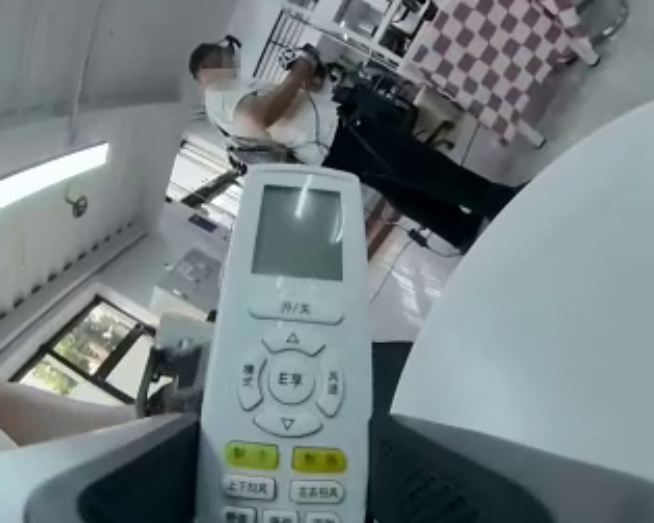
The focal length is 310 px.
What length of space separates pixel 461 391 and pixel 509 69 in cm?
156.0

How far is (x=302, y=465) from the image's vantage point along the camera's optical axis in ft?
0.27

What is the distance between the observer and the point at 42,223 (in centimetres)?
210.3

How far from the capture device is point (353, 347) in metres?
0.10

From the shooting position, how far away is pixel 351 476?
8.2 centimetres

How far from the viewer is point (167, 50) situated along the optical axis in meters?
2.63

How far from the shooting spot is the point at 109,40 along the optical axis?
1.87 metres

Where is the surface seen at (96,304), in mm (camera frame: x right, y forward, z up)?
(-2689, 3077, -513)

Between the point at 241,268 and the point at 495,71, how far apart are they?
5.458 ft

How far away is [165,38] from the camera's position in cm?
248.7

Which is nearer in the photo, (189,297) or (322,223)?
(322,223)

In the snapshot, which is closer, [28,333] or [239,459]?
[239,459]

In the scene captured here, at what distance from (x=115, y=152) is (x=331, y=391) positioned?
3.45m

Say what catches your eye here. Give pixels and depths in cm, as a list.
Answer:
- white remote control [285,374]: 9.3 cm

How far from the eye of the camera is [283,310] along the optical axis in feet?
0.32

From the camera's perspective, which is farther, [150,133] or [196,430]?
[150,133]

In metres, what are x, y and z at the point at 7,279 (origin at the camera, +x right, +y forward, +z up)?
(-2.763, 1.912, -0.163)

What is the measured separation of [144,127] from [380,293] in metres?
2.92
